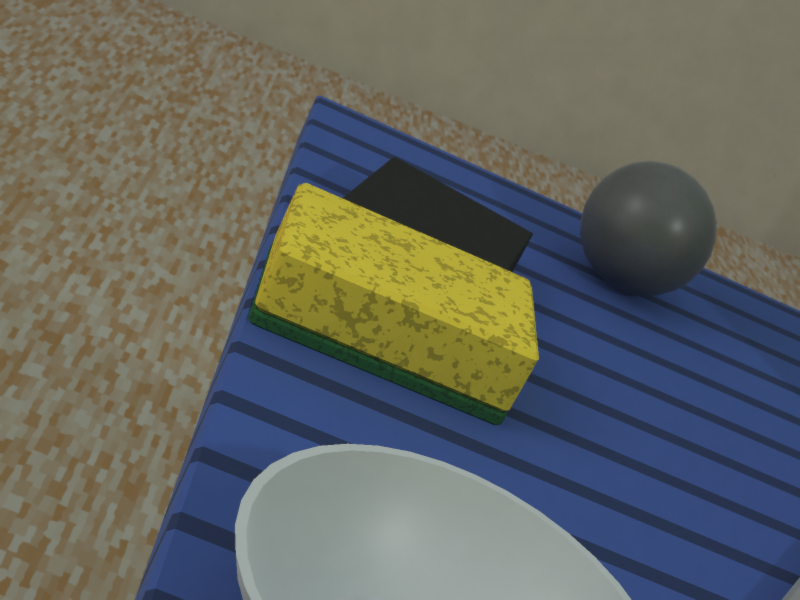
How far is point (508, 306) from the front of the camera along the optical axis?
53.5 cm

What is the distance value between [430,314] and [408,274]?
0.078 feet

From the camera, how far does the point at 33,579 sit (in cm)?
133.5

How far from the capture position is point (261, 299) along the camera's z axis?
504mm

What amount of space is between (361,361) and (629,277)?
0.673 ft

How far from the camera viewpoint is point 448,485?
412 mm

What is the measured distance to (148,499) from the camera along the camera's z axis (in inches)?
59.54

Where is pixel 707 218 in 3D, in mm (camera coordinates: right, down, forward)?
(148, -39, 669)

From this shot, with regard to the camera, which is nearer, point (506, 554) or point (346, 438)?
point (506, 554)

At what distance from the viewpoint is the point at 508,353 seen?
1.670 ft

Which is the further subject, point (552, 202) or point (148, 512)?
point (148, 512)

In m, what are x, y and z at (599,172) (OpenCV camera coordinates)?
(0.459, -0.294, 3.206)

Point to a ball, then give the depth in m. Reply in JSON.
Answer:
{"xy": [648, 228], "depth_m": 0.658}

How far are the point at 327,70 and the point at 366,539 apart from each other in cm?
268.3

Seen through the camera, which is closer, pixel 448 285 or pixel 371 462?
pixel 371 462

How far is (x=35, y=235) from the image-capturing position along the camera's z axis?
1.886m

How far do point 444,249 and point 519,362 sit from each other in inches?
2.67

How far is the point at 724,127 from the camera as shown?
3.177 meters
